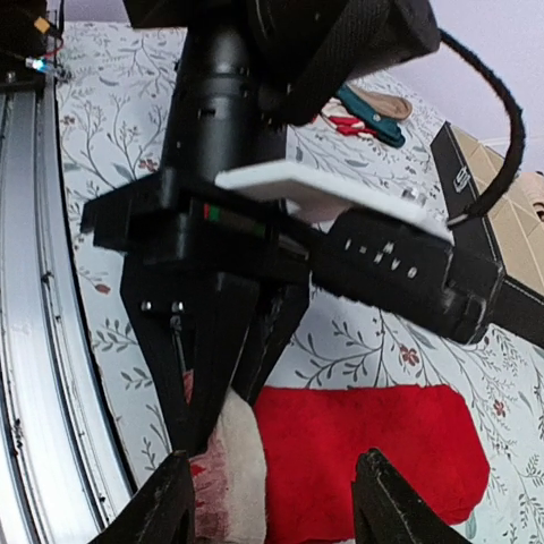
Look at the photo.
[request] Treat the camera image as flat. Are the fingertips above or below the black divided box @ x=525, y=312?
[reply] below
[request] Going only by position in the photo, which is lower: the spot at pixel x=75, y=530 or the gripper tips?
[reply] the spot at pixel x=75, y=530
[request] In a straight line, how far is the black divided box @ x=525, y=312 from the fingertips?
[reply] about 28.6cm
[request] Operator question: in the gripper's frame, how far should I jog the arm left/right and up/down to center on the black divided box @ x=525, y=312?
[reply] right by 21.8cm, then down by 6.5cm
